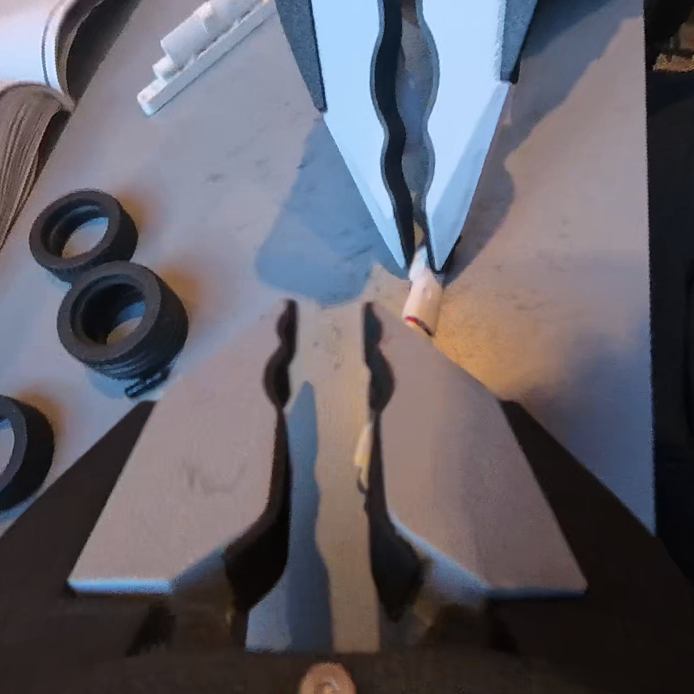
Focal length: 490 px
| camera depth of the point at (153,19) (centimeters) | 28.1 |
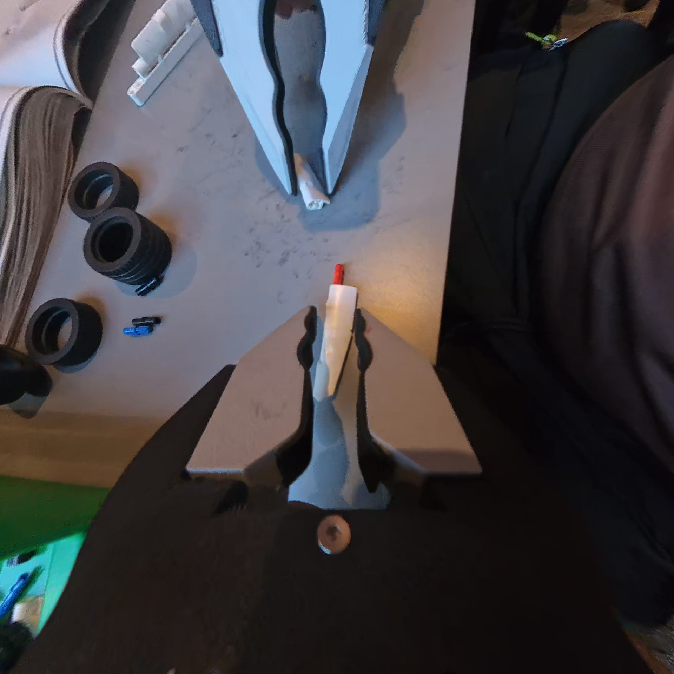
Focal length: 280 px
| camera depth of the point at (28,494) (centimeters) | 14.5 |
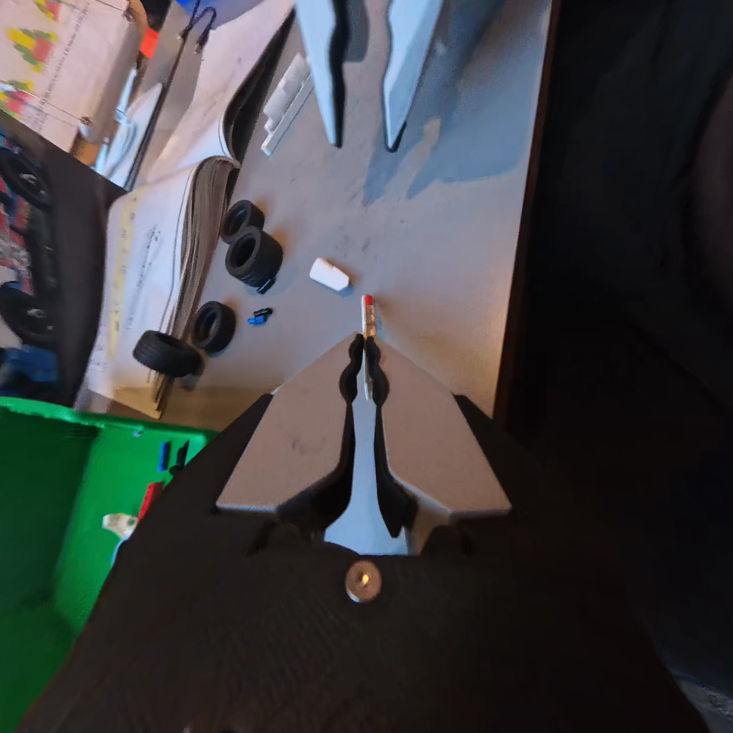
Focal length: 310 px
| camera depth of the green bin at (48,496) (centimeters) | 30.6 |
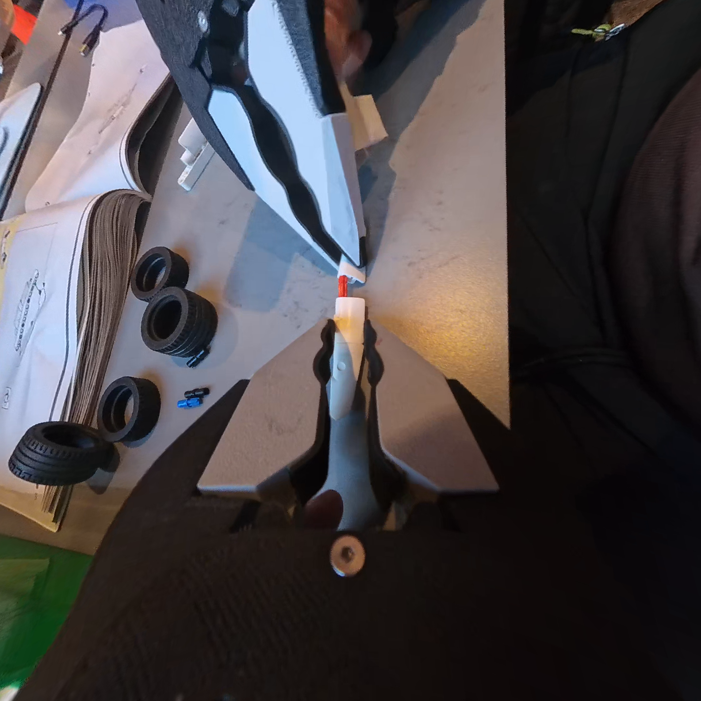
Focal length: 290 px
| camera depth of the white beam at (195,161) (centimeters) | 23.4 |
